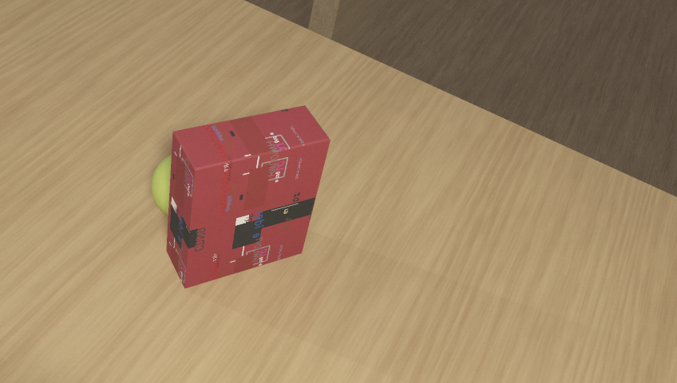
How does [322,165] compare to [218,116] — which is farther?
[218,116]

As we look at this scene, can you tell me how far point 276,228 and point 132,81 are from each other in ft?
0.591

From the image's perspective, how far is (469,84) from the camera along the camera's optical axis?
221.7 cm

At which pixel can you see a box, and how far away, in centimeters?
[243,192], 36.2 centimeters

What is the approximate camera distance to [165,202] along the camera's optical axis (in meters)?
0.406

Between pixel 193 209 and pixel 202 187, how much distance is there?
1.5cm

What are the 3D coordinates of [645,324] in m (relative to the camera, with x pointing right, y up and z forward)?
(0.184, -0.080, 0.444)

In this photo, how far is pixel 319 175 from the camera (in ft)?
1.258

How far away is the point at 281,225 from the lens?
1.307ft

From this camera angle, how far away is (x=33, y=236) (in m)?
0.401

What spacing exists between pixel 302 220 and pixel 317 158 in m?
0.047

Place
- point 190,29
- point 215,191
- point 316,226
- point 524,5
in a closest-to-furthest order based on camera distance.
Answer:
point 215,191 → point 316,226 → point 190,29 → point 524,5

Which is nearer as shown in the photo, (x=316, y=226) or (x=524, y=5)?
(x=316, y=226)

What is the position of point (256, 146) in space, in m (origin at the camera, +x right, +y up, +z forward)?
(-0.039, 0.021, 0.352)

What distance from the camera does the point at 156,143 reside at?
1.541 feet

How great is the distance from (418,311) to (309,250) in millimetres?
72

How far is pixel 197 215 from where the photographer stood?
1.172 feet

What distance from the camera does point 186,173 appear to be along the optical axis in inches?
13.62
